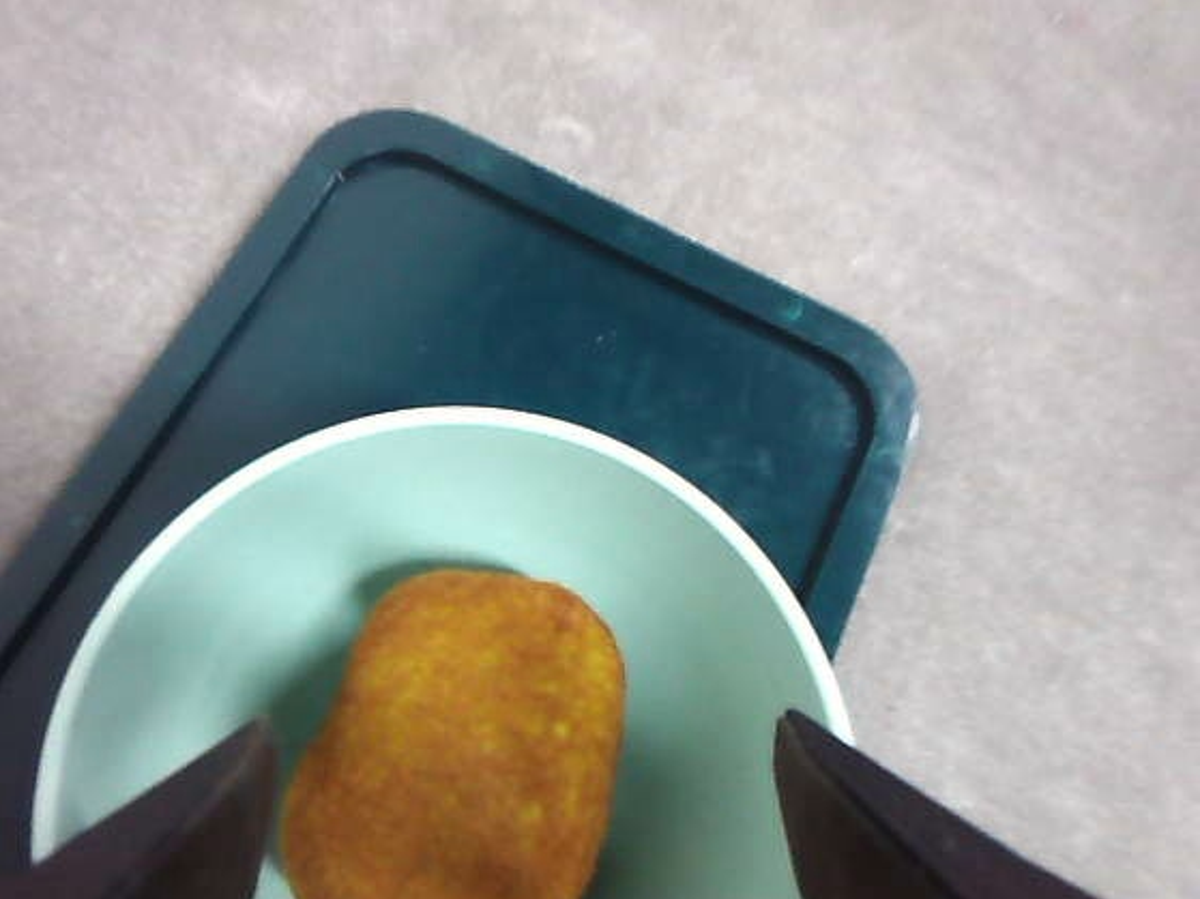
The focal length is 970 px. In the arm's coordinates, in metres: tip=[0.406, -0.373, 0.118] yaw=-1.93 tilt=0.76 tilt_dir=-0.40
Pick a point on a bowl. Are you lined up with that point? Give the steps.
Bowl: at (235, 616)
Spot straight below the gripper: (527, 782)
Error right in the image ≈ -0.052 m
Error up in the image ≈ 0.031 m
Image right, in the arm's axes = (cos(yaw), sin(yaw)) = (cos(-1.93), sin(-1.93)) = (-0.352, -0.936)
Image up, in the arm's axes = (-sin(yaw), cos(yaw)) = (0.936, -0.352)
Move = error right · image right + error up · image up = -0.052 · (-0.352, -0.936) + 0.031 · (0.936, -0.352) = (0.047, 0.038) m
New position = tip + move = (0.406, -0.373) + (0.047, 0.038) = (0.453, -0.335) m
Distance to move = √(0.047² + 0.038²) = 0.060 m
Lined up (within 0.02 m)? 0.060 ≥ 0.02, so no
